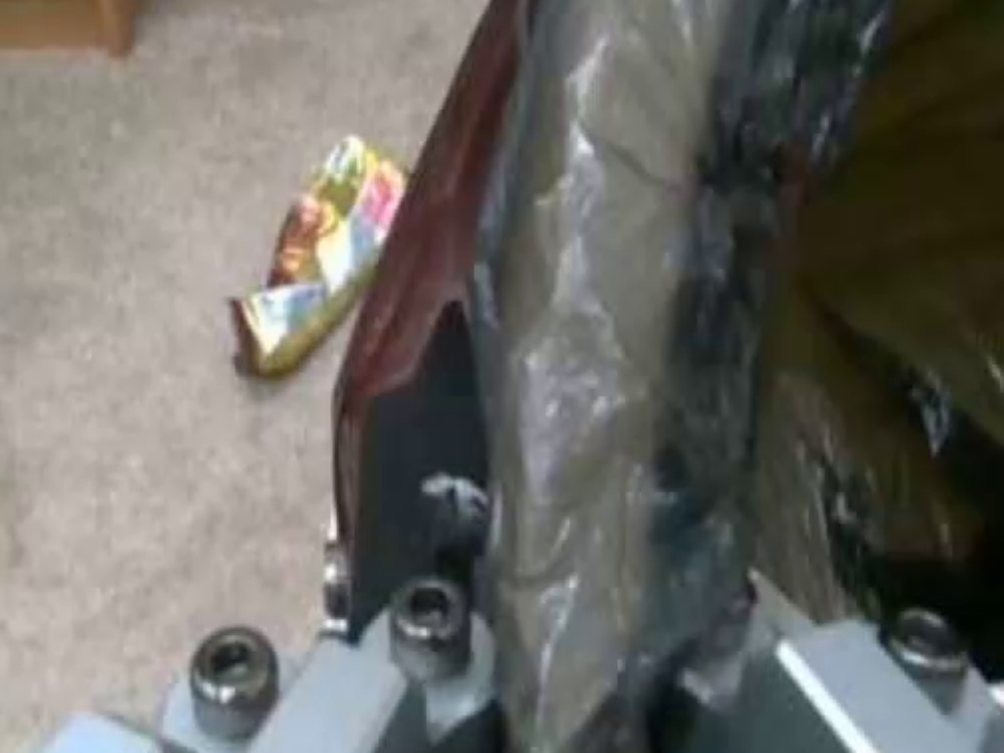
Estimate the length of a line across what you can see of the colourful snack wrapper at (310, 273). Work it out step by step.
True size ≈ 18.0 cm
Edge pixels: (248, 372), (383, 158)
Size in pixels = sqrt((383 - 248)^2 + (372 - 158)^2) = 253 px
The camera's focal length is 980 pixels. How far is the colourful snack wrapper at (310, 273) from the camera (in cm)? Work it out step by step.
Depth = focal length * true size / size in pixels = 980 * 18.0 / 253 = 69.7 cm
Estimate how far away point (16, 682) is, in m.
0.524
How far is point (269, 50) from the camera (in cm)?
89.1
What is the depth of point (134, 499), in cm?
59.4
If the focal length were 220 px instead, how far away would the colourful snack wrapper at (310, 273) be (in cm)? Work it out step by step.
Depth = focal length * true size / size in pixels = 220 * 18.0 / 253 = 15.7 cm
